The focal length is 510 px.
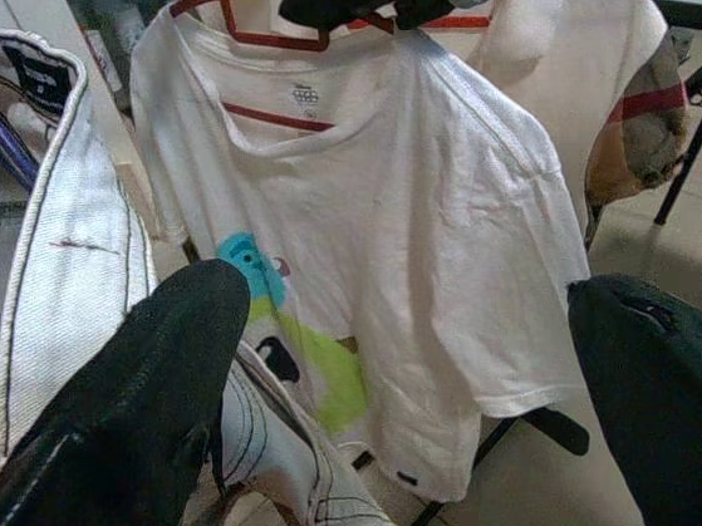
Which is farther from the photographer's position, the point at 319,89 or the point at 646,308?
the point at 319,89

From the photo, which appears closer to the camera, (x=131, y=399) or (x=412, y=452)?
(x=131, y=399)

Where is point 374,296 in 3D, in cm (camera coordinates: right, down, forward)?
(2.1, 3.0, 45.4)

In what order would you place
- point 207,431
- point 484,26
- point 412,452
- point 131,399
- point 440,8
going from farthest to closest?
1. point 412,452
2. point 484,26
3. point 440,8
4. point 207,431
5. point 131,399

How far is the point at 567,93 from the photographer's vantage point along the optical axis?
37.3cm

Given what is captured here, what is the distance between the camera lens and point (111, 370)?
0.067 metres

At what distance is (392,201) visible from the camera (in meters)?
0.373

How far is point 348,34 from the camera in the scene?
316 mm

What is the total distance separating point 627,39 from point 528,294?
187 mm

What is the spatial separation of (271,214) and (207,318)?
1.242 ft

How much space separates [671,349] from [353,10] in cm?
24.3

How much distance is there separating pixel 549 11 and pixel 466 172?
0.132 m

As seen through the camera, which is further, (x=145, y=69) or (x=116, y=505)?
(x=145, y=69)

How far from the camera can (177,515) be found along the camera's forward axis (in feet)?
0.245

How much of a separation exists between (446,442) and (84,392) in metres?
0.473

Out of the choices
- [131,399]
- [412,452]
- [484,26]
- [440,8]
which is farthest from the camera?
[412,452]

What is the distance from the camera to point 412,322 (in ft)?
1.418

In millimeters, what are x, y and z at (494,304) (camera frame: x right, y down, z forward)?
(103, 30, 366)

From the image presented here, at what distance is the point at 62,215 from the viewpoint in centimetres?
14.2

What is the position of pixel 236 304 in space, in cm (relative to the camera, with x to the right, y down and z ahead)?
(-2.1, 0.8, 9.7)

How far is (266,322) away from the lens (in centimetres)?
56.5

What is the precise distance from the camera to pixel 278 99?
37.1cm

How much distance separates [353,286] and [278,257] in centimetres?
7.9
